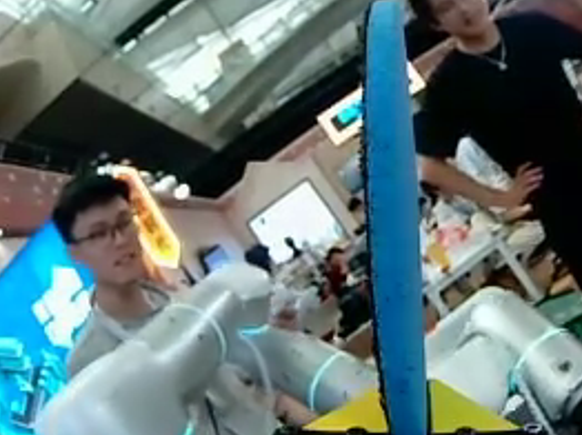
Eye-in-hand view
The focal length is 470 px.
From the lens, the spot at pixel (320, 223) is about 719.8 centimetres away.
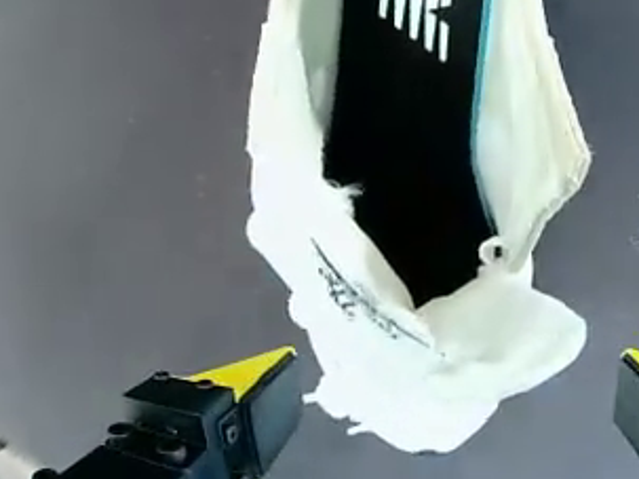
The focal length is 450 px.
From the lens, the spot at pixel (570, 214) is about 19.9 centimetres away.
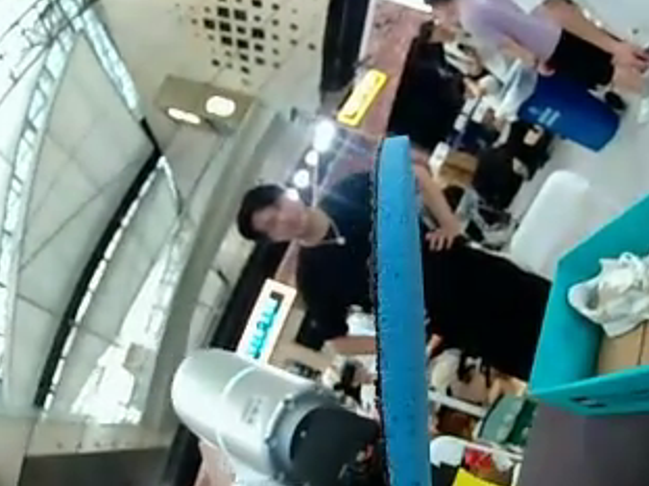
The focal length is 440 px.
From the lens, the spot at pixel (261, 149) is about 670.8 centimetres away.
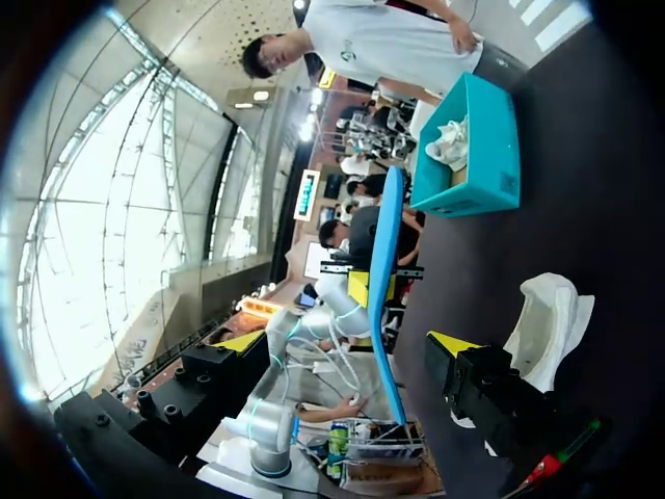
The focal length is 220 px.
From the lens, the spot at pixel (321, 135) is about 592.1 centimetres away.
